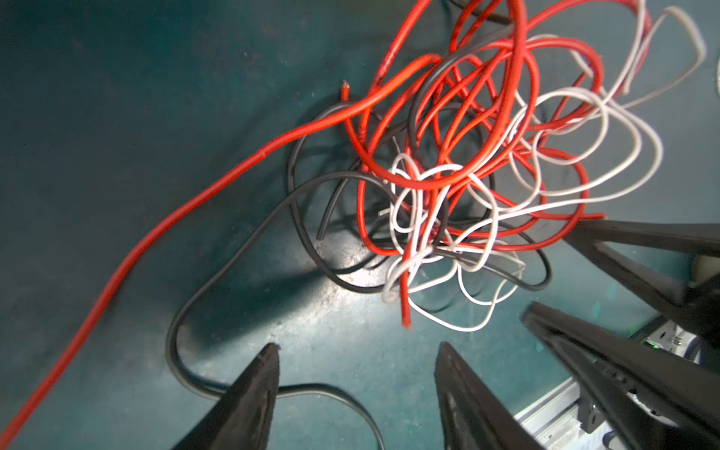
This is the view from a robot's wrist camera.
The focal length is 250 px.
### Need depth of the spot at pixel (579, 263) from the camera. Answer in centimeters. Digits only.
22.1

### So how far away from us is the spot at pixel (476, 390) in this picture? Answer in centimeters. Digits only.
7.0

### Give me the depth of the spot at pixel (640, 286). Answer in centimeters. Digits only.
13.4

